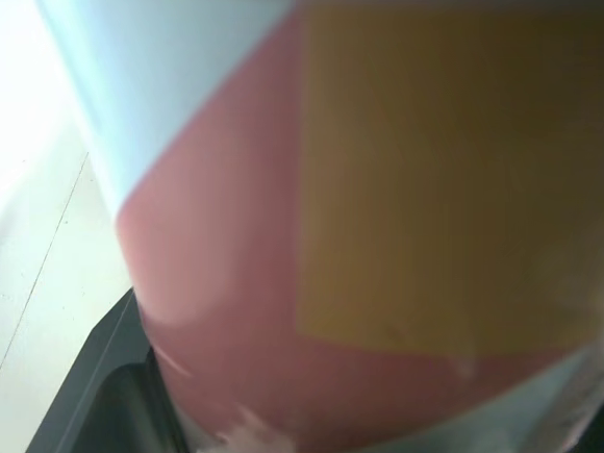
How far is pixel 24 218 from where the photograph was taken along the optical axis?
175 mm

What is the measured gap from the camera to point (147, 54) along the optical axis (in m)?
0.07

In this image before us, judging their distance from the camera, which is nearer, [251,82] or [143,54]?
[251,82]

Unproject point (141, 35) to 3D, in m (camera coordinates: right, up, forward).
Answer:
(-0.025, 0.030, 0.063)

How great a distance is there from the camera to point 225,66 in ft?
0.17

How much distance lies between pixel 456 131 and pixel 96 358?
57 mm

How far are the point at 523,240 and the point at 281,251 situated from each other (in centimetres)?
3.0

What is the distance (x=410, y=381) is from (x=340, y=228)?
2.1cm

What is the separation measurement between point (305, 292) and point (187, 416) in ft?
0.10

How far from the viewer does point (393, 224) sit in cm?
4.8

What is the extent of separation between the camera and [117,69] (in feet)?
0.24

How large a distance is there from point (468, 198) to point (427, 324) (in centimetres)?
1.6

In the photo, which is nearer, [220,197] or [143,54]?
[220,197]

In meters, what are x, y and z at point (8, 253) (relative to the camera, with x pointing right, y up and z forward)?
(-0.125, -0.012, 0.172)

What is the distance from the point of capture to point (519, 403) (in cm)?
5.4

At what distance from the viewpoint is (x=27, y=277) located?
0.544 feet

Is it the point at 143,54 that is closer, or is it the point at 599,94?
the point at 599,94

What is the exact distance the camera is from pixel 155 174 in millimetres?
64

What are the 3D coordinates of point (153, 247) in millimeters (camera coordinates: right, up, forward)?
(-23, -3, 62)

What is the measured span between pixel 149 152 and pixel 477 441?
64 mm

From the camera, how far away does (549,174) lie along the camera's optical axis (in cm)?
4.9
